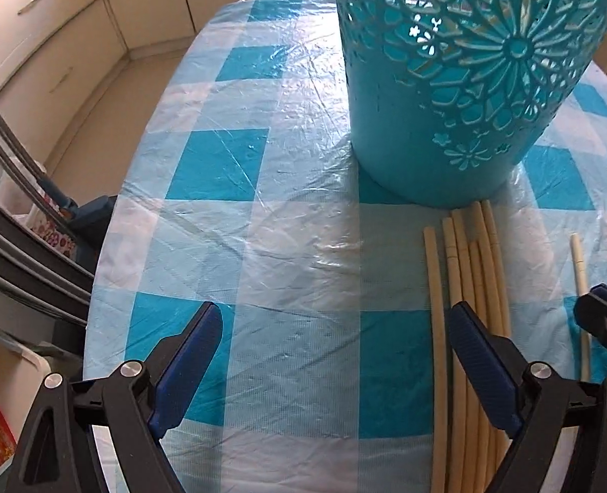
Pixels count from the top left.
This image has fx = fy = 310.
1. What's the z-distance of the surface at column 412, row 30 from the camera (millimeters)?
about 74 mm
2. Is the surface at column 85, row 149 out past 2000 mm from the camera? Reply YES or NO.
NO
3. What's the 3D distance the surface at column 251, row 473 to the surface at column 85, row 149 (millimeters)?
about 1171 mm
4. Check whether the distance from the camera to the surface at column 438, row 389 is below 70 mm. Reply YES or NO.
NO
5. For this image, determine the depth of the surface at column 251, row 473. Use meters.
about 0.10 m
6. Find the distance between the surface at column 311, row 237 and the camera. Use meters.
about 0.15 m
